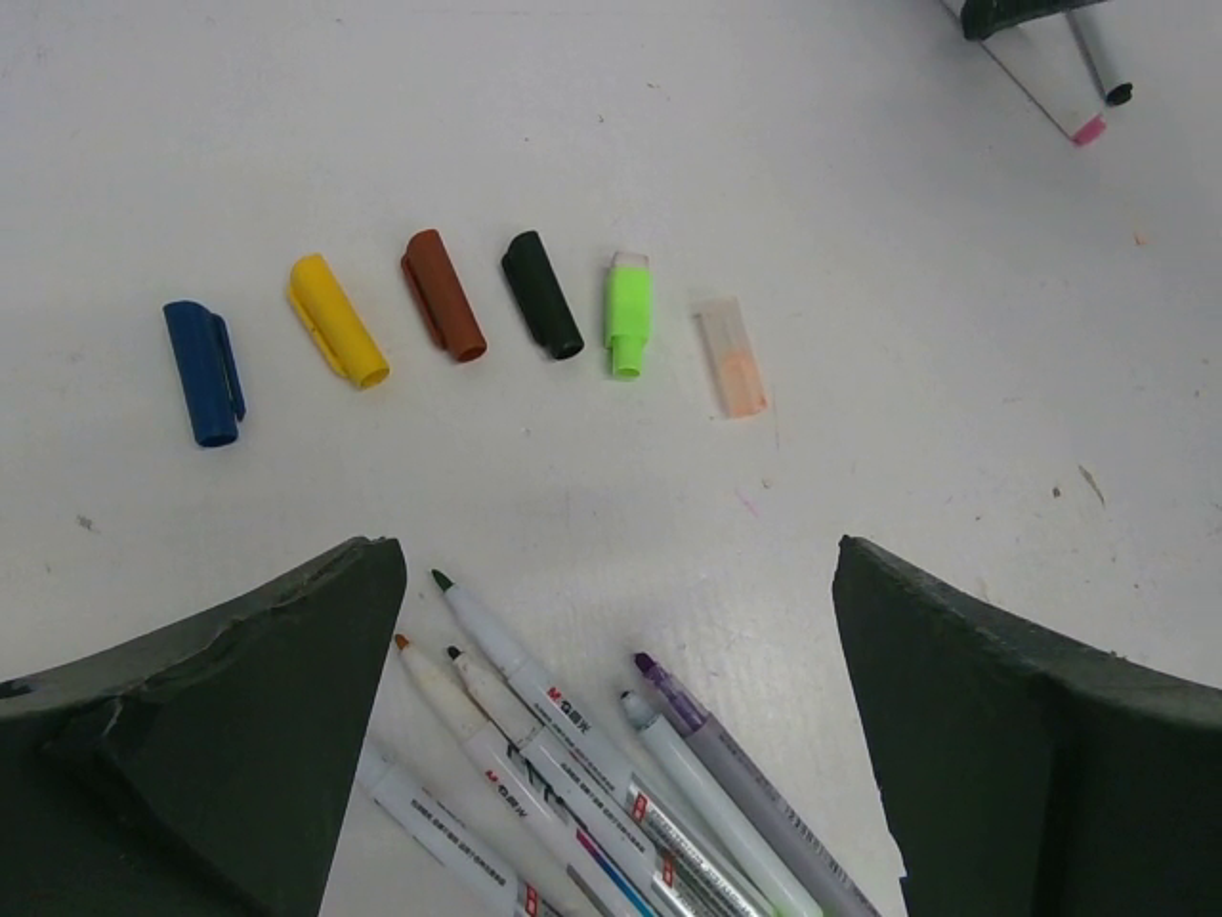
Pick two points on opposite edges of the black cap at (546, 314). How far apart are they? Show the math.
Actual size ≈ 4.2 cm
Endpoints: (515, 239), (565, 358)
Apparent size = √((565 - 515)² + (358 - 239)²) = 129 px
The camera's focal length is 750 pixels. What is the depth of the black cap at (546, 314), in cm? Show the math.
Depth = focal length × actual size / apparent size = 750 × 4.2 / 129 = 24.4 cm
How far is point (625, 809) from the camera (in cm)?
19.7
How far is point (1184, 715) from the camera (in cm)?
6.4
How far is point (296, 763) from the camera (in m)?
0.105
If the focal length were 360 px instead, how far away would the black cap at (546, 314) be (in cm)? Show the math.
Depth = focal length × actual size / apparent size = 360 × 4.2 / 129 = 11.7 cm
